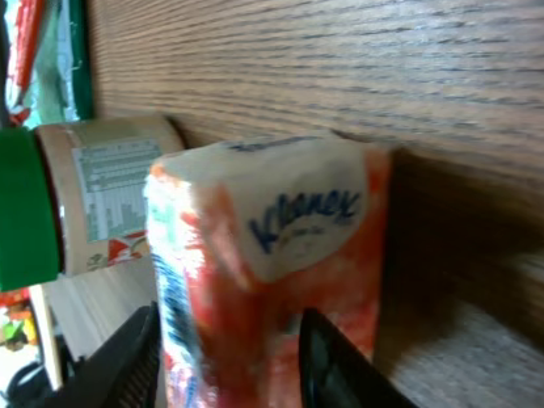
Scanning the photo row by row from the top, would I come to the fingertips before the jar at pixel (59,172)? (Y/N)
N
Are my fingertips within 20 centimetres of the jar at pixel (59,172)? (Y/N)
Y
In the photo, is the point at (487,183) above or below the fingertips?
above
